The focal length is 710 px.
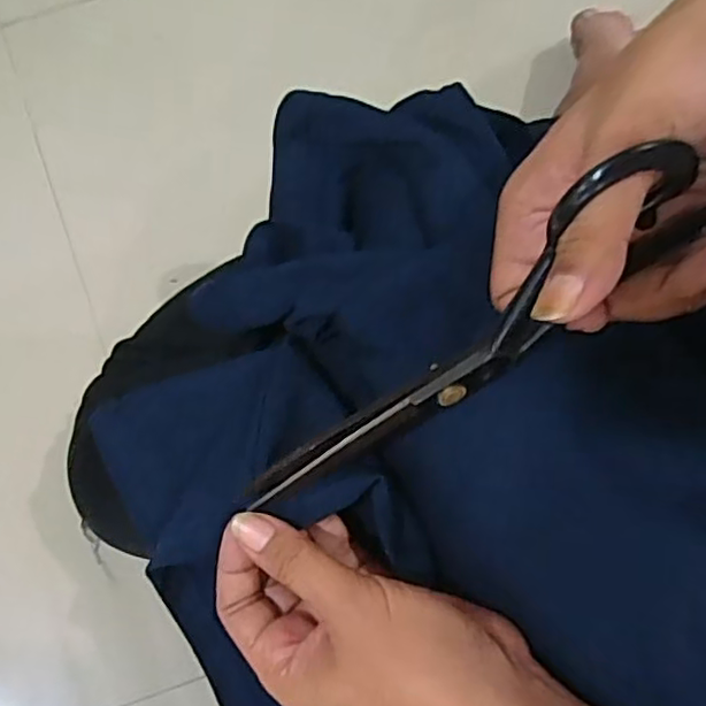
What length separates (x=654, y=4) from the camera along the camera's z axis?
2.378 feet

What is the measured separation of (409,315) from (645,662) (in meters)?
0.184

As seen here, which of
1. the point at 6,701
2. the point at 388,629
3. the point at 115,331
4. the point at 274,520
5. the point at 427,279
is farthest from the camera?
the point at 115,331

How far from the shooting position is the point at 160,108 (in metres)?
0.645

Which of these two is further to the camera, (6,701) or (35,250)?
(35,250)

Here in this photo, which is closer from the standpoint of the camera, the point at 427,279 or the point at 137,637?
the point at 427,279

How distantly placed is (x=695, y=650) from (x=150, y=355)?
329 mm

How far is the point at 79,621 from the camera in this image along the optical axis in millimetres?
486

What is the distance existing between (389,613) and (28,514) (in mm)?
345

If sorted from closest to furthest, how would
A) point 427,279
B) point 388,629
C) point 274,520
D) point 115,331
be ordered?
point 388,629 → point 274,520 → point 427,279 → point 115,331

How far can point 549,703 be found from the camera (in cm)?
28.3

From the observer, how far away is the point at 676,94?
0.852 feet

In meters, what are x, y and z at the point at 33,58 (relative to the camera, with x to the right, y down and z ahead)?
(-0.290, -0.265, 0.635)

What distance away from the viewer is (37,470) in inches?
20.42

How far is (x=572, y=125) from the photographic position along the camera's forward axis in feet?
0.953

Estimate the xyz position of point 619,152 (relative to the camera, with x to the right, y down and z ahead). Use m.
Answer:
(0.087, -0.065, 0.256)

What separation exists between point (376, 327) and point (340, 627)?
0.149 m

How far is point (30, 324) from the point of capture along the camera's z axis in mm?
548

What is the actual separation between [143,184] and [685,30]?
458 millimetres

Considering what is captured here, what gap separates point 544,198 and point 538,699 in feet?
0.653

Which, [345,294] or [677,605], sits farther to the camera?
[345,294]

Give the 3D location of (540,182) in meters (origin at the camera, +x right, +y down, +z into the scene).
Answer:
(0.072, -0.066, 0.299)

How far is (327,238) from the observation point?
1.258 ft
